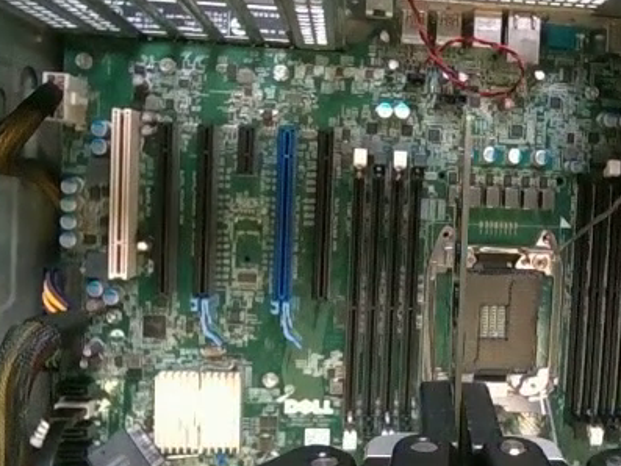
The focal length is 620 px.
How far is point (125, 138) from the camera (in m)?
0.314
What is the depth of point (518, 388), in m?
0.350
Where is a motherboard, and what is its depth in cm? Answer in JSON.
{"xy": [305, 233], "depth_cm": 33.3}
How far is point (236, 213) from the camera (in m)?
0.330
